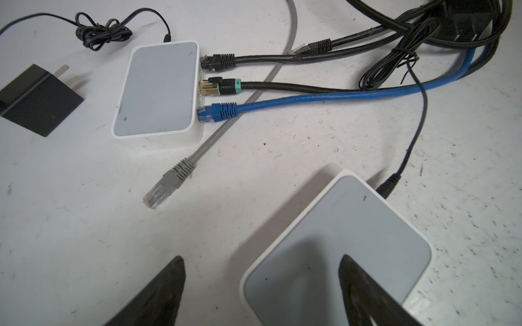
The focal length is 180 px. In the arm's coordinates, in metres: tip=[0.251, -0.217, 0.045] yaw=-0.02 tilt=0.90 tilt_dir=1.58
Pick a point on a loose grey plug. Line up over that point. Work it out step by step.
Loose grey plug: at (158, 191)
Going straight down, the gripper lands at: (259, 262)
Gap right in the image: about -0.080 m
Gap up in the image: about 0.045 m
Image right, in the arm's axes = (cos(yaw), sin(yaw)) = (cos(-0.02), sin(-0.02)) = (1.000, -0.020)
Image up, in the arm's axes = (-sin(yaw), cos(yaw)) = (0.020, 1.000)
Move = gap right * image right + gap up * image up = -0.080 * (1.000, -0.020) + 0.045 * (0.020, 1.000) = (-0.079, 0.047) m
Goal = tip + move = (0.251, -0.217) + (-0.079, 0.047) = (0.172, -0.170) m
Distance to move = sqrt((-0.079)^2 + 0.047^2) = 0.092 m
Lined up to begin with (within 0.02 m)? 0.092 >= 0.02, so no
